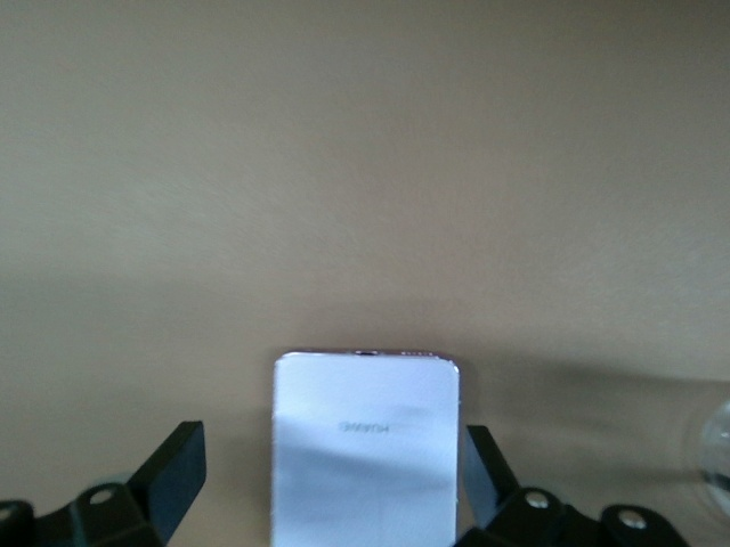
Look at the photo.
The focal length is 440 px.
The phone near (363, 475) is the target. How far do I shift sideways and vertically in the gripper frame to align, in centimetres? Shift 0.9 cm to the right and 2.4 cm down.
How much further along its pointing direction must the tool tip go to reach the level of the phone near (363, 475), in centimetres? 1.4 cm ahead.
